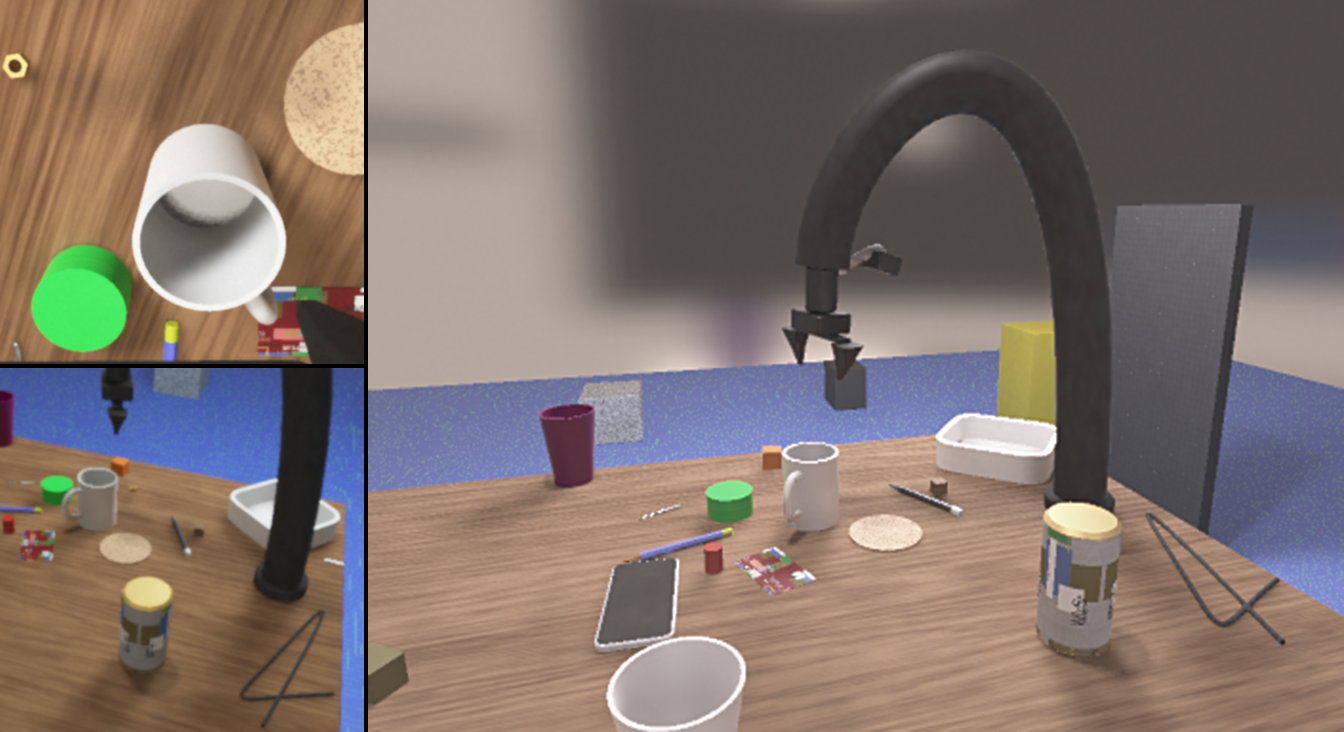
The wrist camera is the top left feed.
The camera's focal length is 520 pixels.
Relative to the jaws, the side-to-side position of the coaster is 11.7 cm to the right.
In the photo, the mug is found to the right of the gripper.
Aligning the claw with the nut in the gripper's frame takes 8.9 cm to the left and 4.5 cm up.
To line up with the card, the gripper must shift right.
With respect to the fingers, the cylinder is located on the left.
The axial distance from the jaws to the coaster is 17.8 cm.
